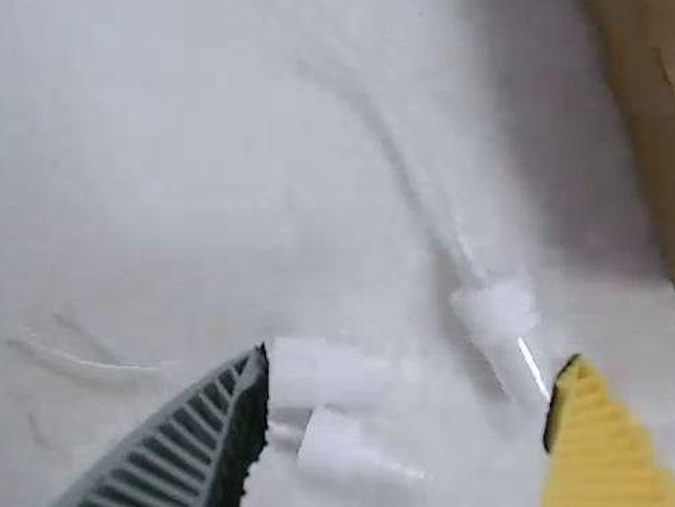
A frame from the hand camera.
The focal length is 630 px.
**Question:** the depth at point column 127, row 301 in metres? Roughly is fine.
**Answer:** Roughly 0.24 m.

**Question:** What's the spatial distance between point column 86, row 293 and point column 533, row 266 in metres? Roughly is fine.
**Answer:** Roughly 0.17 m.

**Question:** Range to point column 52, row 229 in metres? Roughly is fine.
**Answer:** Roughly 0.25 m.

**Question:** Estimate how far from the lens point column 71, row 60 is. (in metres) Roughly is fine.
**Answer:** Roughly 0.24 m.

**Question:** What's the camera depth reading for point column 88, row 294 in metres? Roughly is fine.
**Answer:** Roughly 0.24 m.

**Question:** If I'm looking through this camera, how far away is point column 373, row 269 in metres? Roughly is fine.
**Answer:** Roughly 0.22 m.

